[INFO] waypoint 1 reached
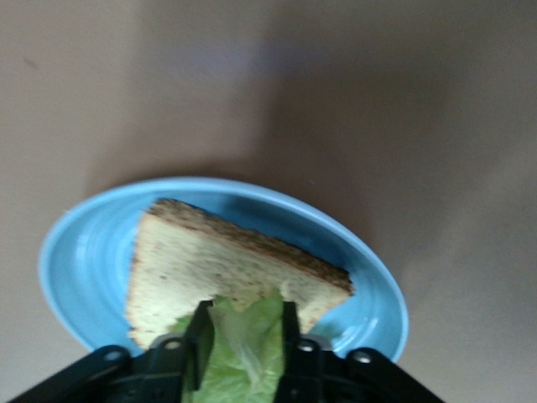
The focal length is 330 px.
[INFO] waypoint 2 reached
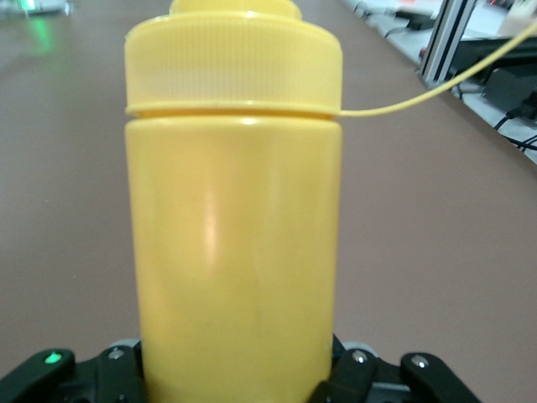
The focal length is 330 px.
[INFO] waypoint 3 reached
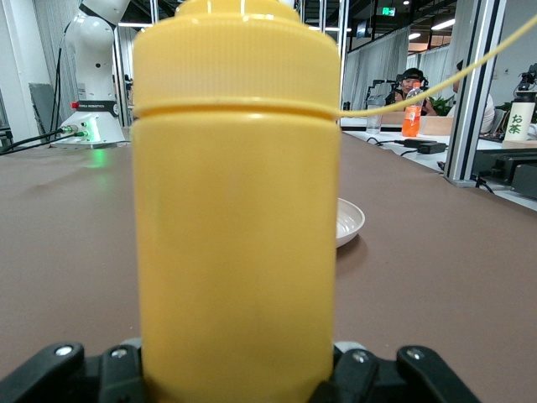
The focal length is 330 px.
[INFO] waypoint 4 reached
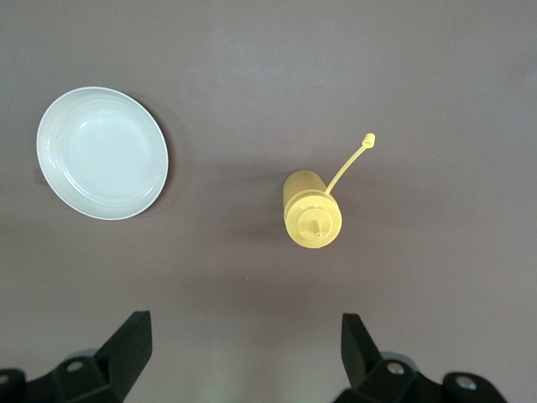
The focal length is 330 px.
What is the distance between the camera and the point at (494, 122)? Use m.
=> 0.479
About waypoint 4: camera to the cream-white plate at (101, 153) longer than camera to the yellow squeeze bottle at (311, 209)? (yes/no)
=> yes
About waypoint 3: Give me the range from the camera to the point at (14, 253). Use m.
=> 0.350
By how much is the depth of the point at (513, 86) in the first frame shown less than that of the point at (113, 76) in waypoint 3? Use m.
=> 1.011
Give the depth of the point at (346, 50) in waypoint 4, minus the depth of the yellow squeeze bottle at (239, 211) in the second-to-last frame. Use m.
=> 0.384
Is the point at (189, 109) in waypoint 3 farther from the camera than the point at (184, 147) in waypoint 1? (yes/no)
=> no
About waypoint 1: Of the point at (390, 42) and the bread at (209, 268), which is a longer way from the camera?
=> bread at (209, 268)
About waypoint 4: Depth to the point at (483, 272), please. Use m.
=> 0.542
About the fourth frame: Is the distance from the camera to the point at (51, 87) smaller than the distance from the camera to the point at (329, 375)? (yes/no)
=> yes
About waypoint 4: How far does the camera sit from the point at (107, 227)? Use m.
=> 0.539
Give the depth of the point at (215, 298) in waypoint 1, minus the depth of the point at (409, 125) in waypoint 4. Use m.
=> -0.321
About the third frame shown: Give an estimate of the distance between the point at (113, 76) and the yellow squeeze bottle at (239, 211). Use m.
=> 1.261
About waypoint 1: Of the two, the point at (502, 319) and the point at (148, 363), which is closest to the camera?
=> point at (148, 363)
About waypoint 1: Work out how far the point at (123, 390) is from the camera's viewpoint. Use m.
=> 0.104
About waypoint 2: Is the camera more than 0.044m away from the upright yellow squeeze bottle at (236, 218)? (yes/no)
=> yes
